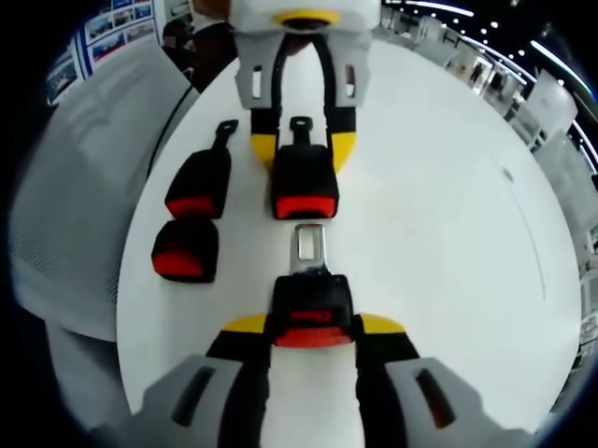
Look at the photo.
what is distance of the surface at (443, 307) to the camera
About 130 mm.
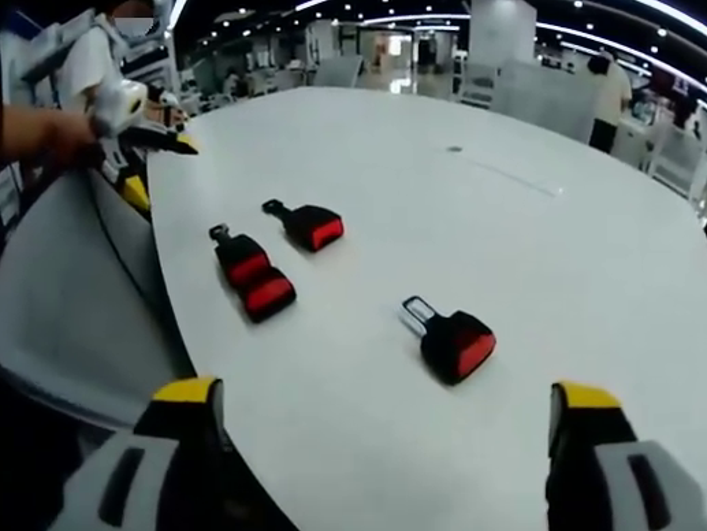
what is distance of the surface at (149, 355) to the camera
About 219 mm.
